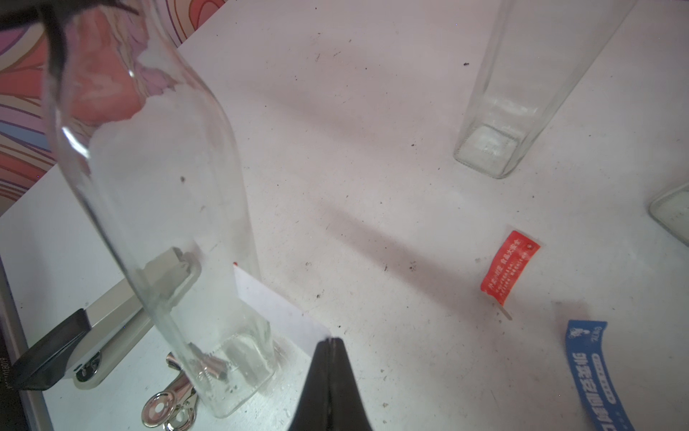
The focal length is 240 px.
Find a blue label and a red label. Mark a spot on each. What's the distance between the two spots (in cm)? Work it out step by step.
Blue label: pixel (596, 392), depth ≈ 15.8 cm
Red label: pixel (518, 250), depth ≈ 19.8 cm
Gap across the image ≈ 8.3 cm
Depth gap = 19.8 - 15.8 = 4.0 cm
Straight-line distance = √(gap across the image² + depth gap²) = √(8.3² + 4.0²) = 9.2 cm
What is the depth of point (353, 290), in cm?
22.0
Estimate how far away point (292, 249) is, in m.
0.251
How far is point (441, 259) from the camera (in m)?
0.214
